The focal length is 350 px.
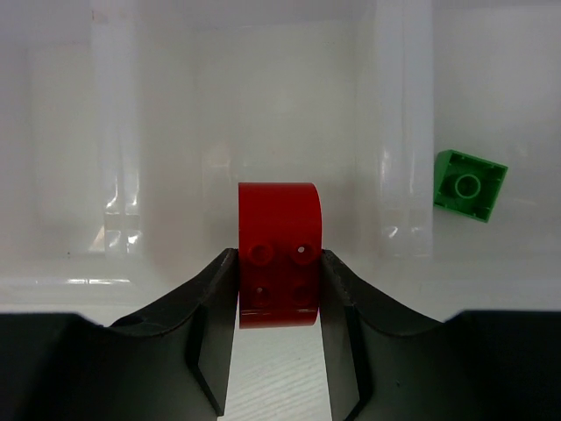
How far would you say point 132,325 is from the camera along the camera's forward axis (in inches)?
2.73

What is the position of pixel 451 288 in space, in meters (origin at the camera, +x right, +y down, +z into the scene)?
(0.108, 0.050, 0.213)

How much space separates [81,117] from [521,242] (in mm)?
293

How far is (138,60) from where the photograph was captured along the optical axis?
0.152 metres

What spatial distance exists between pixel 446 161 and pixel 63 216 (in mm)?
251

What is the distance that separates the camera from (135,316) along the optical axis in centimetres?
7.8

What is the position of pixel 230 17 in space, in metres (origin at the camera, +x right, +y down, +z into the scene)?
(-0.028, -0.117, 0.209)

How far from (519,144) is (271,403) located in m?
0.227

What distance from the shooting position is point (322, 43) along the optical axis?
0.211 metres

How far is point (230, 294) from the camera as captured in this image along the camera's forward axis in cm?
11.7

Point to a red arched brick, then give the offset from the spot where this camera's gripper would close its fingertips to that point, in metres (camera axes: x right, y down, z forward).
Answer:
(279, 254), offset (0.001, -0.004, -0.020)

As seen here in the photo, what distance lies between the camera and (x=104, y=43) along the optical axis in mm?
152

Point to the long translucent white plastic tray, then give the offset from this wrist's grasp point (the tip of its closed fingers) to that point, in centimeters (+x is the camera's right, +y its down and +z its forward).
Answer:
[175, 132], offset (-5.6, -6.3, 4.0)

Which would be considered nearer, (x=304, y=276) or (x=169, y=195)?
(x=304, y=276)

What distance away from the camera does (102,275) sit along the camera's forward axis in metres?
0.194

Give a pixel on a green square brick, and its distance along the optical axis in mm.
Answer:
(470,184), 193 mm

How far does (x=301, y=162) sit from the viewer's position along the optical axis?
21.8 centimetres

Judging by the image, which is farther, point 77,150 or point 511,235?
point 77,150

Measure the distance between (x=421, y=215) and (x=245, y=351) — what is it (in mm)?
153

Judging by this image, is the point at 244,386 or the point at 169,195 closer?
the point at 169,195
